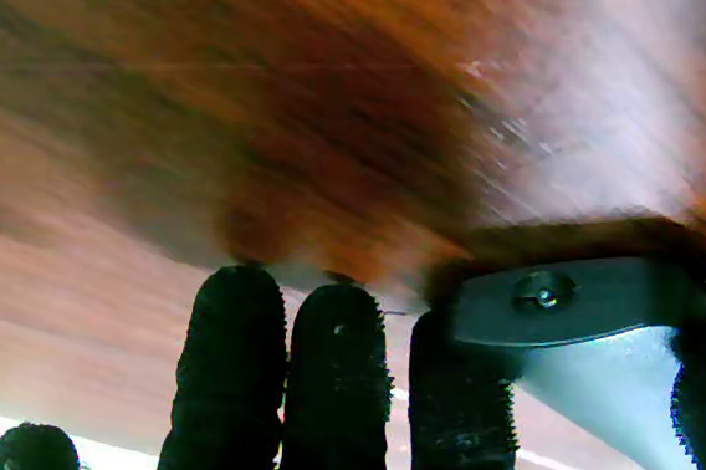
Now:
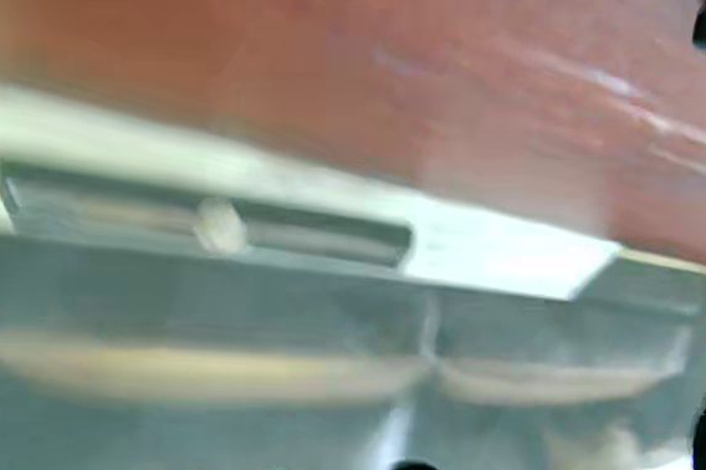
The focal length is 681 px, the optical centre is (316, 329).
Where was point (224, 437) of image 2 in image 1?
out of view
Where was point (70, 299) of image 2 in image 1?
out of view
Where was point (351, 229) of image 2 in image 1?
out of view
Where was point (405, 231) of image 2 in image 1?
out of view
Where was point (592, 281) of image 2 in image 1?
out of view
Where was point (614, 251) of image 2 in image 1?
out of view
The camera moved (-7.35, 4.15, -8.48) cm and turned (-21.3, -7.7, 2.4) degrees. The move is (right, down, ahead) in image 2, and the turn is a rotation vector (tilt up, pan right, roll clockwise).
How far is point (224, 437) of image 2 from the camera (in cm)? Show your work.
Match in image 1: out of view, so can't triangulate
Depth by eye ≈ 61.4 cm
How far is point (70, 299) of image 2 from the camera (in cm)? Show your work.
Match in image 1: out of view, so can't triangulate
Depth by eye ≈ 52.3 cm
